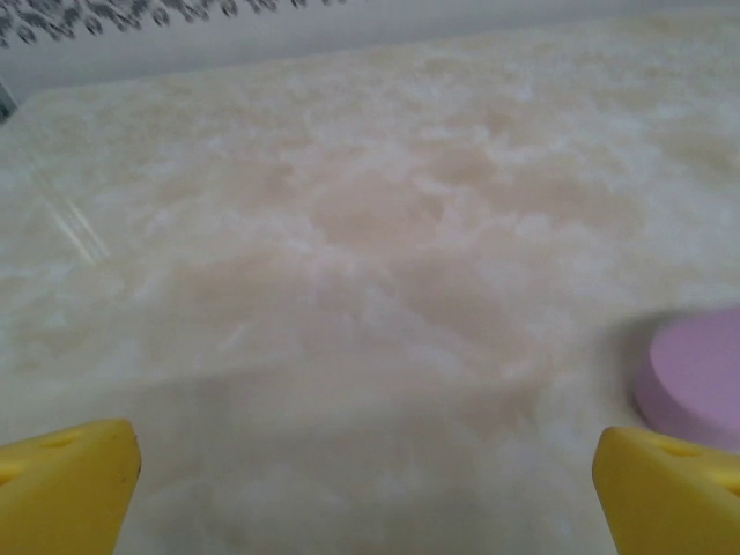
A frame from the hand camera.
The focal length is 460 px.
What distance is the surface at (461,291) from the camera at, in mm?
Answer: Around 202 mm.
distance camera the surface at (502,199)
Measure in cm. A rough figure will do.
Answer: Looks like 24 cm.
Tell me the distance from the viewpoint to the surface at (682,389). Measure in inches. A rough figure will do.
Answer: Looks like 5 in.
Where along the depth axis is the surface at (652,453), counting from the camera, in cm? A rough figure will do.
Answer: Its depth is about 8 cm.
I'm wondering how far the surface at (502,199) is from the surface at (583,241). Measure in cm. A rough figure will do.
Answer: 5 cm
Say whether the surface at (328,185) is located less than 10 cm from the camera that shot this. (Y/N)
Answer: N
